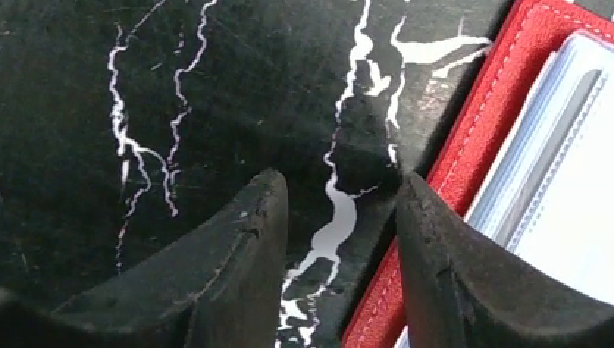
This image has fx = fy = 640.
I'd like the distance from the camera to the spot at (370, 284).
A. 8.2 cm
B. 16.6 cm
B.
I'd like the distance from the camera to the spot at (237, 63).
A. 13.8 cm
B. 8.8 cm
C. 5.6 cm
A.
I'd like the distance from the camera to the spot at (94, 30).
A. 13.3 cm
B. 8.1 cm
A.
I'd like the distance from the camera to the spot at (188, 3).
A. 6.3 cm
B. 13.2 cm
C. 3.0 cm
B.
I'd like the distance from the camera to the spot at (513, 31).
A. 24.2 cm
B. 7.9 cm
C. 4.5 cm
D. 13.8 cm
D.
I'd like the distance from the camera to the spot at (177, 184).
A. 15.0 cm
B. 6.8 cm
A.
